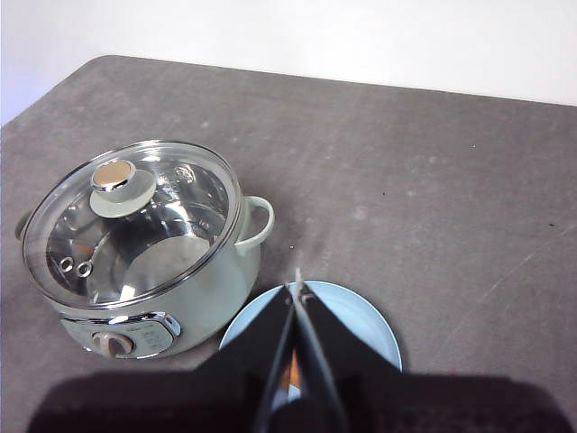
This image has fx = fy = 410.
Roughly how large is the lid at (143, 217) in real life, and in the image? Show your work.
Physical size ≈ 23.4 cm
Edge pixels: (27, 266), (236, 180)
Size in the image = √((236 − 27)² + (266 − 180)²) = 226 px
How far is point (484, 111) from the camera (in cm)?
71.8
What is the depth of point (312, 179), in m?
0.654
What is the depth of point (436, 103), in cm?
75.0
